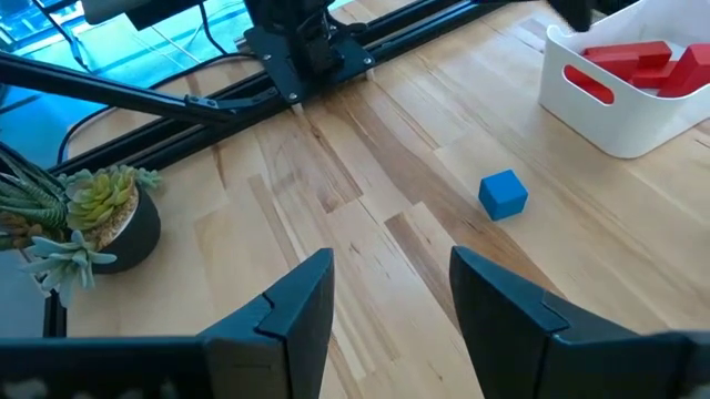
Query: Name the side of the plant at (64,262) where the red block at (689,78) is, right or left.
Result: Right
Query: Scanning the photo from right to left, which object comes up first: the plant or the blue block at (501,192)?
Result: The blue block
Query: Suppose someone rolled the red block at (689,78) directly at the blue block at (501,192). Would it head toward the right or left of the photo?
Result: Left
Query: If the image is read out row by row starting from the top, is the red block at (689,78) reached before the plant?
Result: Yes
